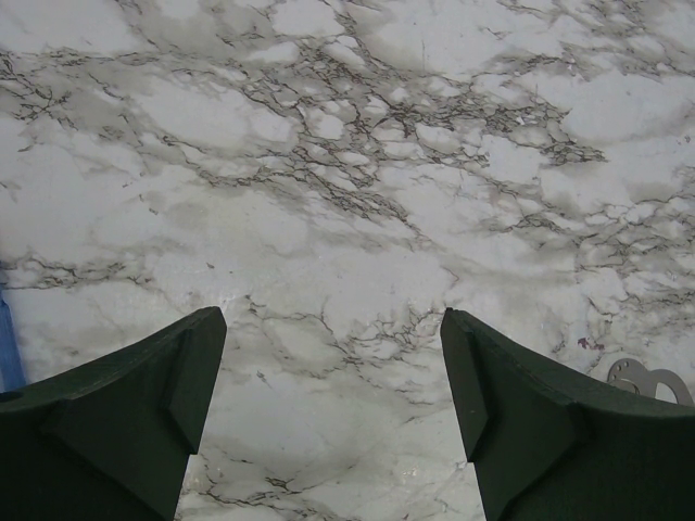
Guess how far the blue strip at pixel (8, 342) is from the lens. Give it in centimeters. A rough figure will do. 25 centimeters.
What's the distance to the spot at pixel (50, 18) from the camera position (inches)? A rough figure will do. Its depth is about 12 inches.
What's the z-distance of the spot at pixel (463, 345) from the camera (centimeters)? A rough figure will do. Close to 13 centimeters.
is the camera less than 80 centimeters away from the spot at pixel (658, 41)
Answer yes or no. Yes
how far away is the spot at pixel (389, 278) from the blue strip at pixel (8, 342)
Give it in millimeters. 247 millimeters or so.
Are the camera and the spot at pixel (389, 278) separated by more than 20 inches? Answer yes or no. No
